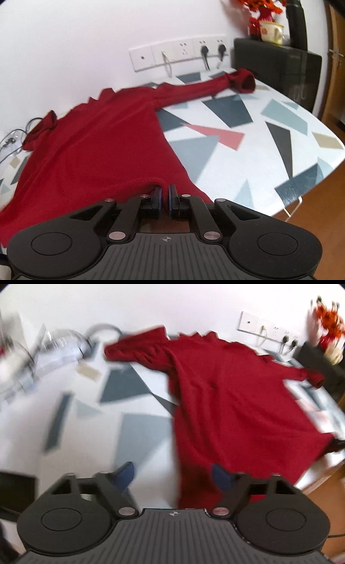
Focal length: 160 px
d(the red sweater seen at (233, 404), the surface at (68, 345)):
56.7 cm.
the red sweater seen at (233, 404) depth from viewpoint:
30.3 cm.
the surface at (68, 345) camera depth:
43.5 cm.
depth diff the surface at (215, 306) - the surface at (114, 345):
9.0 cm.
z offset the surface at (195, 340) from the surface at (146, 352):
8.8 cm.
